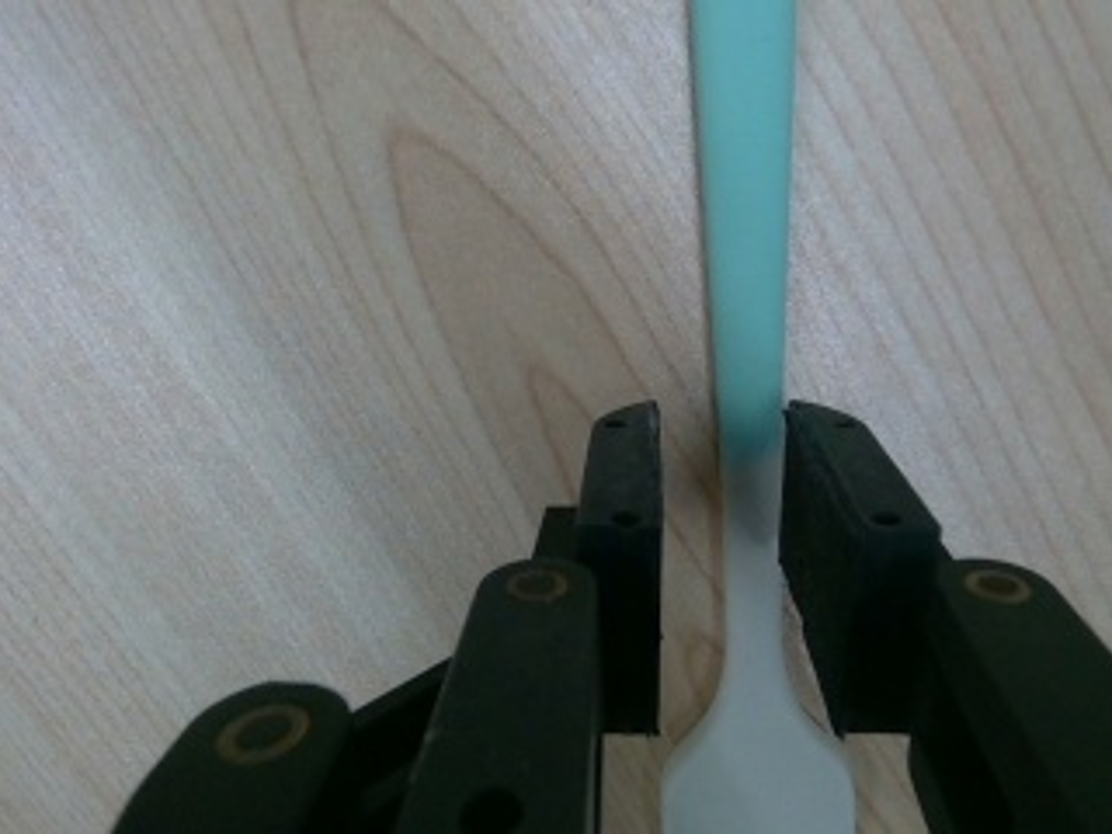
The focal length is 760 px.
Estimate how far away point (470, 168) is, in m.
0.106
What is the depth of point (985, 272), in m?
0.111
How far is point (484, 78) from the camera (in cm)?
10.3
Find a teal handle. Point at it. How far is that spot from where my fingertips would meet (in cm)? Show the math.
Where the fingertips would meet: pixel (718, 474), depth ≈ 11.2 cm
Teal handle: pixel (755, 231), depth ≈ 10.6 cm
Forward = object depth - fingertip depth = 10.6 - 11.2 = -0.6 cm
Right of the fingertips ≈ 0.5 cm
Down from the fingertips ≈ -3.5 cm
Straight-line distance = √(forward² + right² + down²) = √((-0.6)² + 0.5² + (-3.5)²) = 3.6 cm
